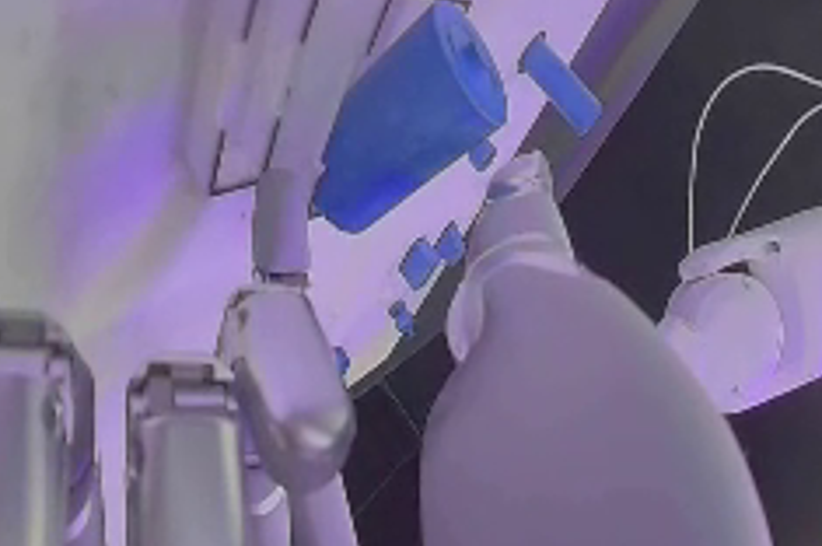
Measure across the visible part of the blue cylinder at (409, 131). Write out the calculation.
Real size ≈ 3.0 cm
Endpoints: (359, 81), (445, 167)
Size in pixels = sqrt((445 - 359)^2 + (167 - 81)^2) = 122 px
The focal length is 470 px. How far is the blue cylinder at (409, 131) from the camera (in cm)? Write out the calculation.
Distance = focal length * real size / size in pixels = 470 * 3.0 / 122 = 11.6 cm
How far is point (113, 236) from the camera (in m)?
0.118
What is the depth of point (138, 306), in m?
0.145
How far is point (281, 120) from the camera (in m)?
0.118
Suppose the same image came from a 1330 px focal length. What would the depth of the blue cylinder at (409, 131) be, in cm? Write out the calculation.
Distance = focal length * real size / size in pixels = 1330 * 3.0 / 122 = 32.7 cm
